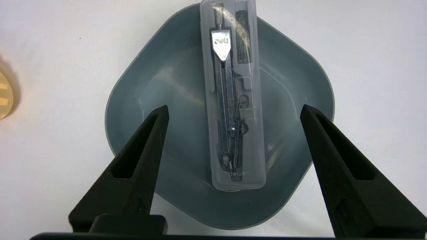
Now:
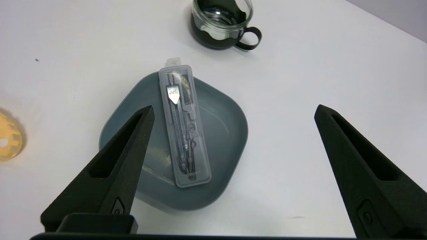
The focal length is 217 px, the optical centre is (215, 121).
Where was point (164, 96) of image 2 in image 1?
[207, 45]
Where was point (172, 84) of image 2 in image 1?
[220, 26]
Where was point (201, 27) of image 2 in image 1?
out of view
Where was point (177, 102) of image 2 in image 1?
[226, 58]
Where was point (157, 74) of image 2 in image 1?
[198, 7]
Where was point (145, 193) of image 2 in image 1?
[168, 190]
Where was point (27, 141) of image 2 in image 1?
[22, 96]
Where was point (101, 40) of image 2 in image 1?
out of view
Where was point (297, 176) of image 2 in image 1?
hidden
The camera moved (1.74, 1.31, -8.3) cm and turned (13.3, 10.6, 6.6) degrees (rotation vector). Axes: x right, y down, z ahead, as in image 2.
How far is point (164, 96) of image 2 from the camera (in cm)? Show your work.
In image 1: (207, 45)
Lens distortion: small
Corrected for the turn = (207, 45) rotated by (-13.3, -10.6, -6.6) degrees = (162, 101)
Parallax in y = 101 − 96 = 5 px, too small to triangulate
Depth ≈ 22.6 cm
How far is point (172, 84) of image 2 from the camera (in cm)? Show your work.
In image 1: (220, 26)
Lens distortion: small
Corrected for the turn = (220, 26) rotated by (-13.3, -10.6, -6.6) degrees = (173, 83)
Parallax in x = 173 − 172 = 1 px, too small to triangulate
Depth ≈ 22.9 cm
